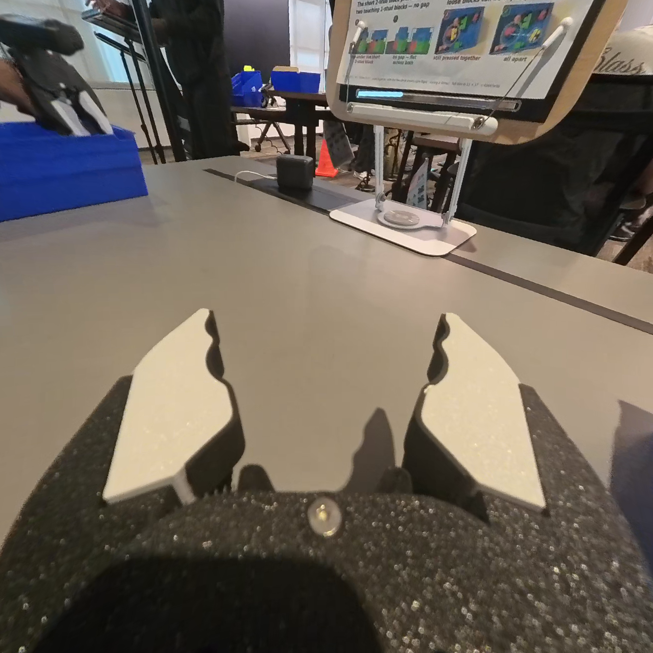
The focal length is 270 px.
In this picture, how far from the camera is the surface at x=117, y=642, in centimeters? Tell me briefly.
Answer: Seen from the camera, the surface at x=117, y=642 lies at a depth of 3.6 cm.
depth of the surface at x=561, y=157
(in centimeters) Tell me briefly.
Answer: The z-distance from the camera to the surface at x=561, y=157 is 78.9 cm.
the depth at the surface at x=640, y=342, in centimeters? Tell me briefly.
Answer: The surface at x=640, y=342 sits 27.7 cm from the camera.
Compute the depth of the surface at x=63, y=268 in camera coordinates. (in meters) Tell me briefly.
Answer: The surface at x=63, y=268 sits 0.331 m from the camera.
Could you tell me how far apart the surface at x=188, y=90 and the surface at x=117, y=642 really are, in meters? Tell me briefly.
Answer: The distance of the surface at x=188, y=90 from the surface at x=117, y=642 is about 2.356 m.
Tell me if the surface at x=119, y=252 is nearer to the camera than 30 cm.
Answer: No.
